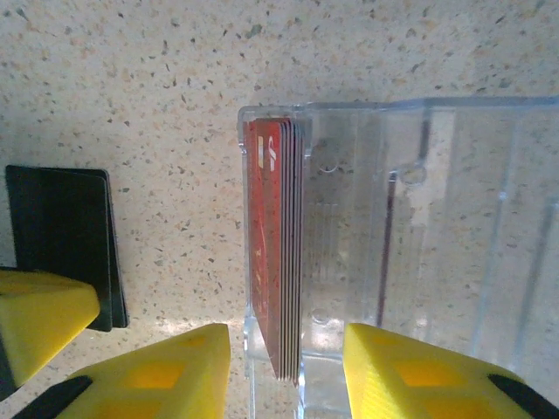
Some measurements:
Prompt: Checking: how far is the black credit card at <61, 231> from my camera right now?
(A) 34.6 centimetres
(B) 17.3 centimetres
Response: B

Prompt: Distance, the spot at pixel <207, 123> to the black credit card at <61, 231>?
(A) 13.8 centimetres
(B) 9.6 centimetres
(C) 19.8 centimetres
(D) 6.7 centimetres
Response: B

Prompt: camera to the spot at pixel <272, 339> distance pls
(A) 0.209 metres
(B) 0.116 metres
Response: B

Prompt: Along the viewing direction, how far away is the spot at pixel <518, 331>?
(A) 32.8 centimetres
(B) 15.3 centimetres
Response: B

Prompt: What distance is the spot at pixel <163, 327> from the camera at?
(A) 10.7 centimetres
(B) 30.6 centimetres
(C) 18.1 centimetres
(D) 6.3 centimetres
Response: C

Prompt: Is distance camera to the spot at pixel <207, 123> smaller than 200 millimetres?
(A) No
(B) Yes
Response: B

